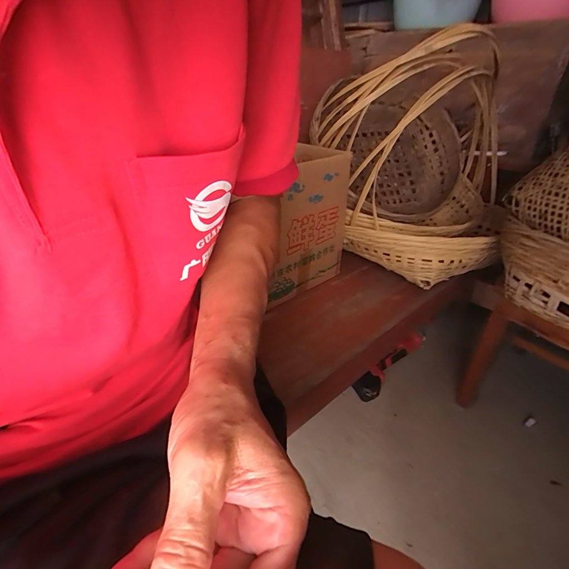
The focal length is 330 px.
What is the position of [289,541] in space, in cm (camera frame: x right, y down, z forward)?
(0.3, 12.2, 15.9)

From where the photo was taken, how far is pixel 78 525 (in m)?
0.221

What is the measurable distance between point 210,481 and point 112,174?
17.2 centimetres

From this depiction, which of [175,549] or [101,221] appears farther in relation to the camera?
[101,221]

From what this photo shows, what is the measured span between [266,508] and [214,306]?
5.94 inches

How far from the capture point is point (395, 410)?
3.310 ft

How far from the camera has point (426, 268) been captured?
2.595ft

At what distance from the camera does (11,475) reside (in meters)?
0.265

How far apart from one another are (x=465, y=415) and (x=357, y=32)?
1435 millimetres

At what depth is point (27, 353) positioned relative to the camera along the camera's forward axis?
237mm

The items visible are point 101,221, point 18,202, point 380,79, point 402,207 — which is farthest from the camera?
point 402,207

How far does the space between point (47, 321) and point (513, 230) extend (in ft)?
2.502

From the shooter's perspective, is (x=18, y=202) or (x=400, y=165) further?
(x=400, y=165)

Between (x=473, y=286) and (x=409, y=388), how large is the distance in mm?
507

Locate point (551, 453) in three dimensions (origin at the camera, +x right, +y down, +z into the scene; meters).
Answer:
(0.665, 0.421, 0.834)

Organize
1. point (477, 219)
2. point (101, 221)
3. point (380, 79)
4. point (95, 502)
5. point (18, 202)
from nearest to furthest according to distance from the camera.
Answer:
point (18, 202) → point (101, 221) → point (95, 502) → point (380, 79) → point (477, 219)

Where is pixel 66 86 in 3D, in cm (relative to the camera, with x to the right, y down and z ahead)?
(-10.3, -9.4, 15.8)

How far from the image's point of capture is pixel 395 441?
898 mm

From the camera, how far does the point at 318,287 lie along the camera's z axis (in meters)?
0.905

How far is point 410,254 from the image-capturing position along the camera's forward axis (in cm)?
79.5

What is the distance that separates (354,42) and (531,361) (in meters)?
1.291

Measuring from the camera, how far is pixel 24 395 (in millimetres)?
246

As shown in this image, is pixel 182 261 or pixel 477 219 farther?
pixel 477 219
